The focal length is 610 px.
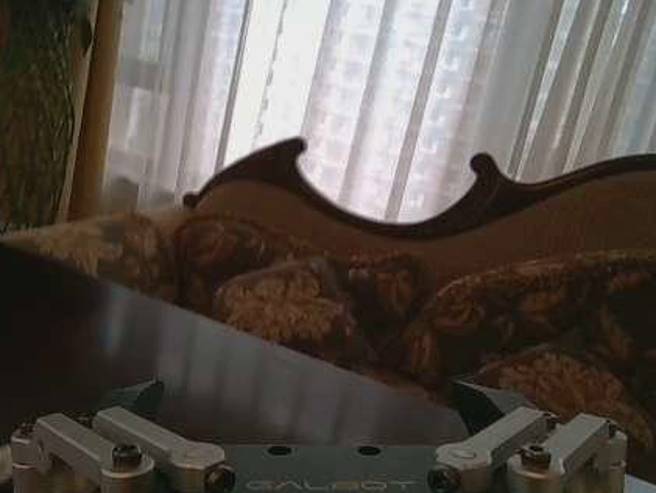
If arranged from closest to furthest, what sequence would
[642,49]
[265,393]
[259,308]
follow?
[265,393], [259,308], [642,49]

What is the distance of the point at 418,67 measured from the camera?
7.514 ft

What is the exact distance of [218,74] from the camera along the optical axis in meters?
2.538

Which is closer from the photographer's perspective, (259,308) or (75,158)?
(259,308)

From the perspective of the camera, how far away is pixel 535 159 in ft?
7.298

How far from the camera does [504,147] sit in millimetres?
2242

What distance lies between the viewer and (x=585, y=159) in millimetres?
2157

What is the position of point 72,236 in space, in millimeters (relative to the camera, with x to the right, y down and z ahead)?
(-619, -25, 1433)

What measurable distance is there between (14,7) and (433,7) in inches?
56.65

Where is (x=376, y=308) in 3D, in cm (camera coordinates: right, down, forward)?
(12.1, 15.8, 157.8)

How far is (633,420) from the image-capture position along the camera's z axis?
1.222 meters

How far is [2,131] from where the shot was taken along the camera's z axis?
2.090 metres

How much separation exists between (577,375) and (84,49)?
192.1 centimetres

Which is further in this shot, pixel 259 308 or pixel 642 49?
pixel 642 49

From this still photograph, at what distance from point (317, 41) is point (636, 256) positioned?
1.478m

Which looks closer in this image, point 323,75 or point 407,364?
point 407,364

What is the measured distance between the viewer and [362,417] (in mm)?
525

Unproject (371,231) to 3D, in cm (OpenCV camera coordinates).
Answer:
(12.3, -4.2, 178.1)

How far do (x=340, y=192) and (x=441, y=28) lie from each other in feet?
2.317

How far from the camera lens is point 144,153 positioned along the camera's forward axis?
8.985 feet

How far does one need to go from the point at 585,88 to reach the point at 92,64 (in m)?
1.984

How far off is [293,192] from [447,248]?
1.618 feet

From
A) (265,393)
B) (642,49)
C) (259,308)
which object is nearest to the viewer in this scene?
(265,393)
